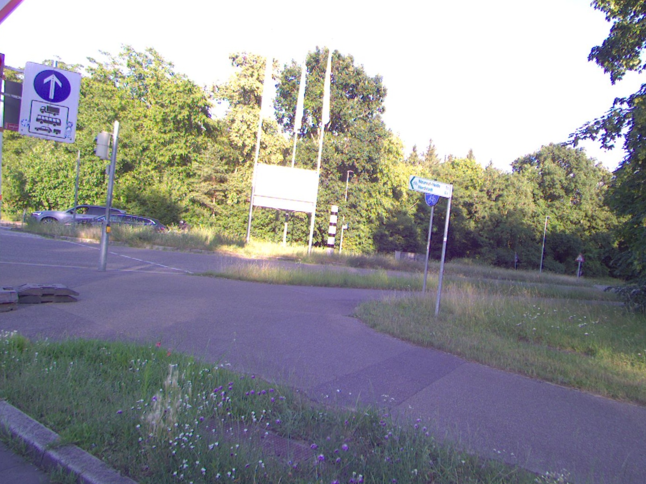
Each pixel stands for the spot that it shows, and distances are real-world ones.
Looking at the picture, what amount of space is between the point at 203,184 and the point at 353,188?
1499 cm

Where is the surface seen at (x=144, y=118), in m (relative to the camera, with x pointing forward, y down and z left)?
(54.21, -13.48, 20.10)

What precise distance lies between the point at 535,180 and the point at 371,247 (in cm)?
3564

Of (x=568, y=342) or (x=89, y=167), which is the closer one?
(x=568, y=342)

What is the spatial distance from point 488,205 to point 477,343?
2390 inches

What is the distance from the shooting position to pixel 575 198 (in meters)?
71.7

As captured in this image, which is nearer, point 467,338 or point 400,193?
point 467,338

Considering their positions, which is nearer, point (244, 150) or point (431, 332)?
point (431, 332)

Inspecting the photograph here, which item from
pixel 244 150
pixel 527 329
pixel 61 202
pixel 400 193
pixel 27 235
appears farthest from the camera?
pixel 400 193

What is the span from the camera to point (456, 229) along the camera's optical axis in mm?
63984

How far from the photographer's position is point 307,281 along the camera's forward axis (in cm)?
1319

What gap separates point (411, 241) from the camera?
5220cm

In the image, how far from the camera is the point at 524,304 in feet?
38.0

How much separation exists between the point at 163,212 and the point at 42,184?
375 inches

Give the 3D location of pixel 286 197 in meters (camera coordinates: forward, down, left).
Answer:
(23.98, -2.21, 1.87)

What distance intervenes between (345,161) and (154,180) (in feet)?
59.7

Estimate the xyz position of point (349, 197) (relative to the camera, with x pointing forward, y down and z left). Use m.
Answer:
(49.06, -4.59, -2.93)

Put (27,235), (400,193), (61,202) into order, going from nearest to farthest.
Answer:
(27,235), (61,202), (400,193)

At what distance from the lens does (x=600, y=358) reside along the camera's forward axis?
21.0 feet

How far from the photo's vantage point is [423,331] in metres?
7.13

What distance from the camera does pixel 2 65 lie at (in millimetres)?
5991

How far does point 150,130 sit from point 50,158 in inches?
679

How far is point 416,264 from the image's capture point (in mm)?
26369
